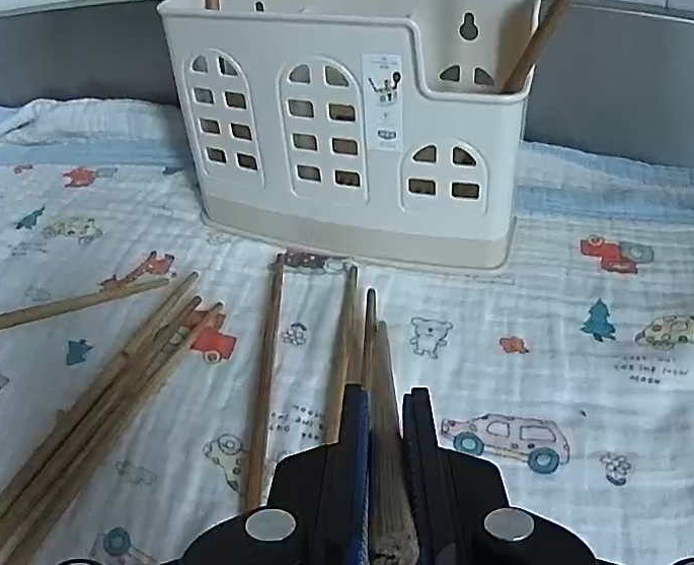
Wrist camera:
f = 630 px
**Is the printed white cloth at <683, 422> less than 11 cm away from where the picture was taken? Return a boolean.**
false

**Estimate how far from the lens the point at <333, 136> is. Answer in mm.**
Approximately 306 mm.

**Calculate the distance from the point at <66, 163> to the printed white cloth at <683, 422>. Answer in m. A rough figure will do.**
Around 0.46 m, point to point.

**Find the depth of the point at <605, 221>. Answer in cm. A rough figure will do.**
I'd estimate 36 cm.

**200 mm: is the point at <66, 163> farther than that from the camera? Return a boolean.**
true

